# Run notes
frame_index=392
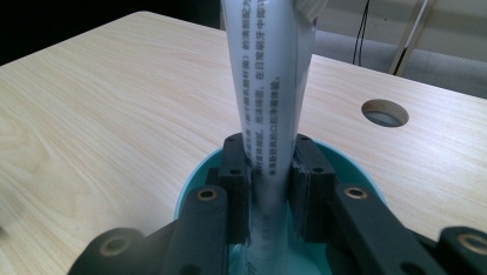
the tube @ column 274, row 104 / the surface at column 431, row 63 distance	153.5 centimetres
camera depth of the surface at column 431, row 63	125.4 centimetres
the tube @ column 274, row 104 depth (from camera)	7.4 centimetres
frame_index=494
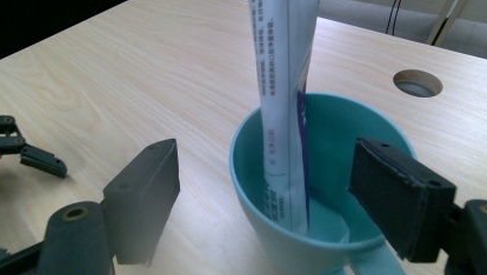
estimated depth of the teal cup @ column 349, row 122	15.0 centimetres
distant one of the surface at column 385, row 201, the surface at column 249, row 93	the surface at column 249, row 93
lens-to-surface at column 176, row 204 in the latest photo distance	22.0 centimetres
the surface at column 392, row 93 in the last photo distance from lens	28.3 centimetres
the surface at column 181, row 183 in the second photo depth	23.4 centimetres
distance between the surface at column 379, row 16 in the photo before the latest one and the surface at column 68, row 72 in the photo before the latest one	132.5 centimetres
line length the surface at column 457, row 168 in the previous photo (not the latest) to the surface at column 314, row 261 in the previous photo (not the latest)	16.6 centimetres
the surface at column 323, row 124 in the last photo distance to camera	16.0 centimetres
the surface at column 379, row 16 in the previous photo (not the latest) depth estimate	121.7 centimetres
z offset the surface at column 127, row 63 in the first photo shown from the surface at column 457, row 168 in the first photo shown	17.6 centimetres
